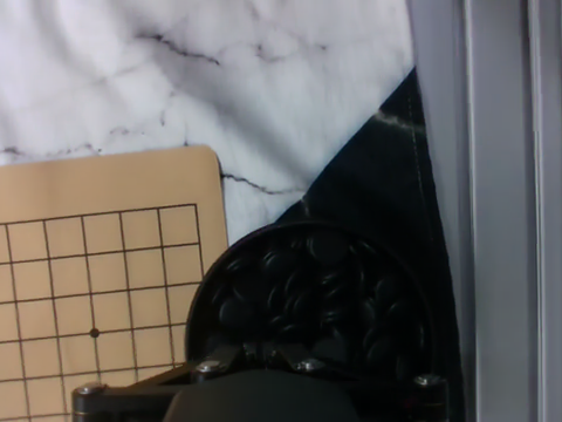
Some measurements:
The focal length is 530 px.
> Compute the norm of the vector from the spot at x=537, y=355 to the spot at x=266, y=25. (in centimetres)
Approximately 25.6 centimetres.
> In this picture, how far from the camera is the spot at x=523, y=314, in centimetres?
Roughly 32.4 centimetres.
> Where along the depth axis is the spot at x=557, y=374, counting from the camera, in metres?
Its depth is about 0.326 metres.
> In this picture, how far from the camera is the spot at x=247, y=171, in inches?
Maybe 12.3 inches.
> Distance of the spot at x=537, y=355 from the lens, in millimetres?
That's 325 millimetres.
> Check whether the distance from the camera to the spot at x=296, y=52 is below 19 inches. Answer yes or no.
yes
